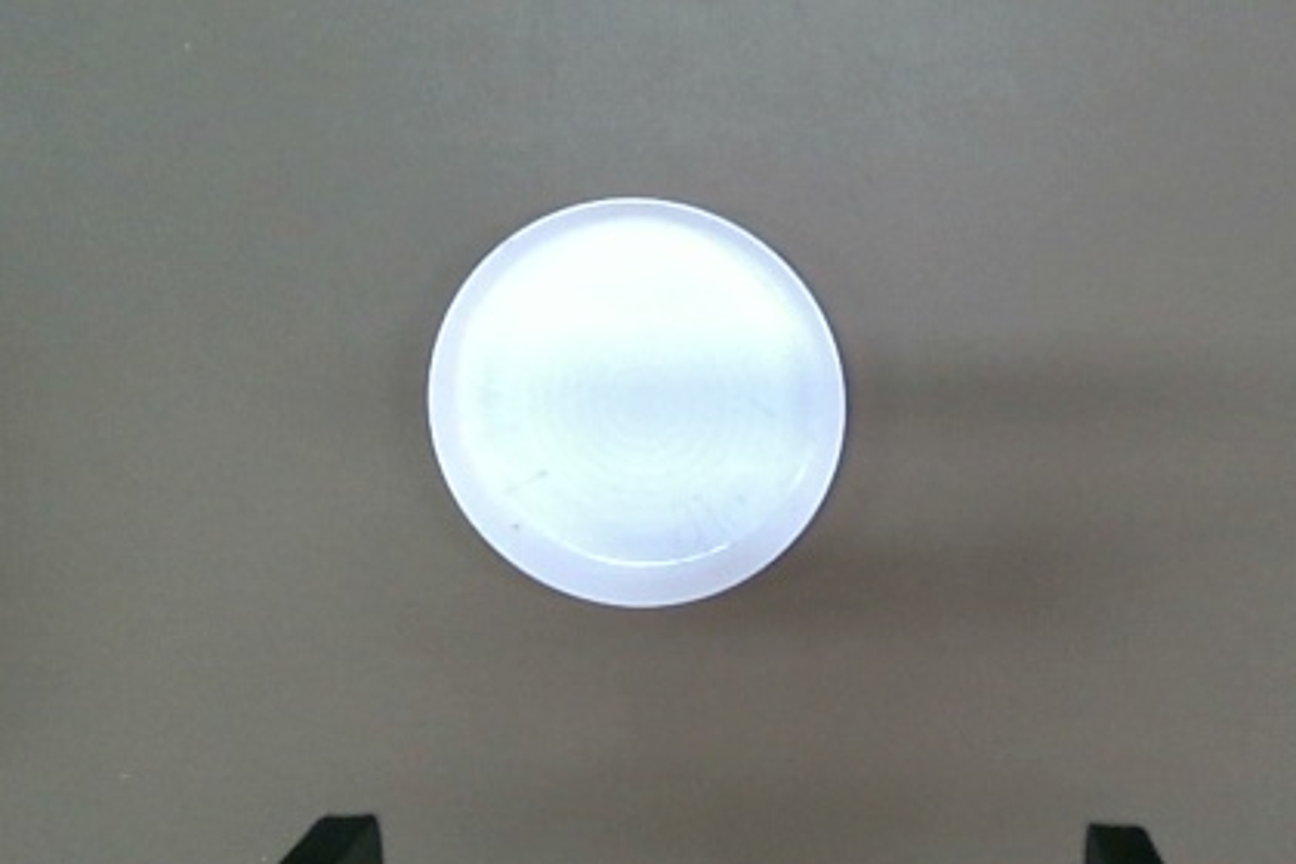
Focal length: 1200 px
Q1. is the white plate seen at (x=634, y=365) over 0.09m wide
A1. Yes.

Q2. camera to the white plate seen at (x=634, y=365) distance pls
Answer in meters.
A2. 0.538

